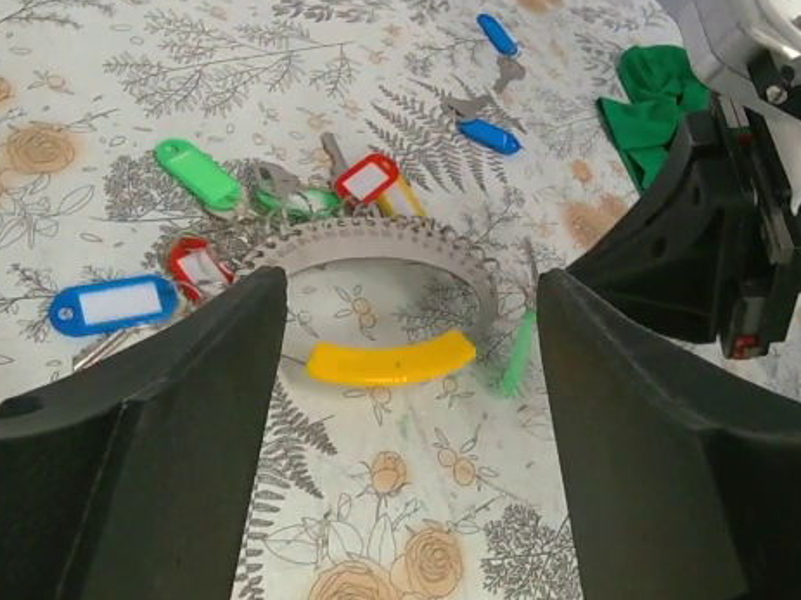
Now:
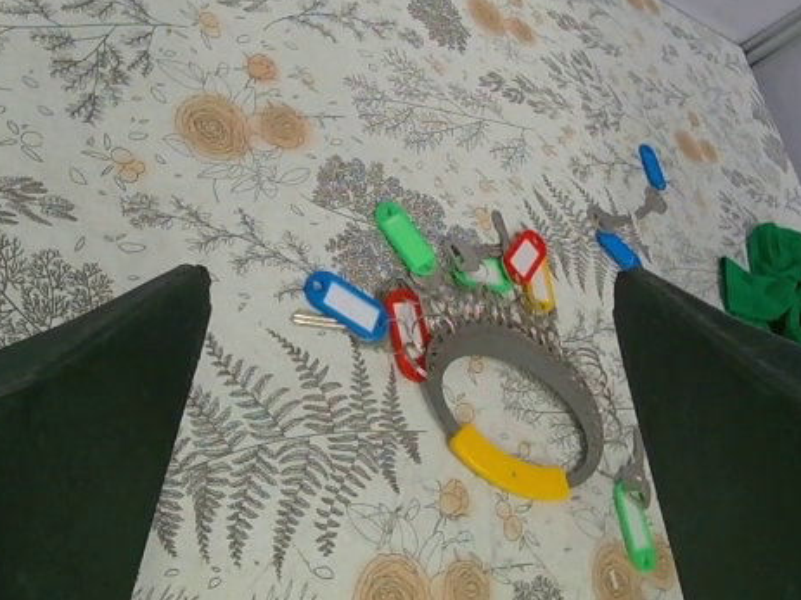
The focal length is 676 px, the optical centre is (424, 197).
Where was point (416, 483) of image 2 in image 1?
[338, 476]
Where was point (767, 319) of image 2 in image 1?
[660, 143]
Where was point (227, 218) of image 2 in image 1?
[0, 283]
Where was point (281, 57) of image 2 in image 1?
[11, 69]
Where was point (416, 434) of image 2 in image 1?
[321, 424]
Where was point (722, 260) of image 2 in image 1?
[598, 101]
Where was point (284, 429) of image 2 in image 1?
hidden
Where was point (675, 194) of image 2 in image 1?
[530, 53]
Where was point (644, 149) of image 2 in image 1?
[483, 19]
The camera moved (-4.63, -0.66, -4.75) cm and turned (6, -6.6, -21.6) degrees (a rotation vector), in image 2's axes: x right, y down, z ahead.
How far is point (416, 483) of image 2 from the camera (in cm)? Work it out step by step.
Match in image 1: (338, 476)
Lens distortion: small
With the camera's turn undone = (338, 476) rotated by (-6, 6.6, 21.6) degrees = (300, 516)
Disparity in x = 300 - 416 = -116 px
Pixels from centre = 300 - 424 = -124 px
Depth = (focal length * move right - pixels from centre * move ahead) / disparity = (676 * (-4.63) - (-124) * (-4.75)) / (-116) = (-3129.88 - 589) / (-116) = -3718.88 / (-116) = 32.1 cm
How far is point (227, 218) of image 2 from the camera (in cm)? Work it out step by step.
Match in image 1: (0, 283)
Lens distortion: small
With the camera's turn undone = (0, 283) rotated by (-6, 6.6, 21.6) degrees = (84, 206)
Disparity in x = 84 - 227 = -143 px
Pixels from centre = 84 - 424 = -340 px
Depth = (focal length * move right - pixels from centre * move ahead) / disparity = (676 * (-4.63) - (-340) * (-4.75)) / (-143) = (-3129.88 - 1615) / (-143) = -4744.88 / (-143) = 33.2 cm
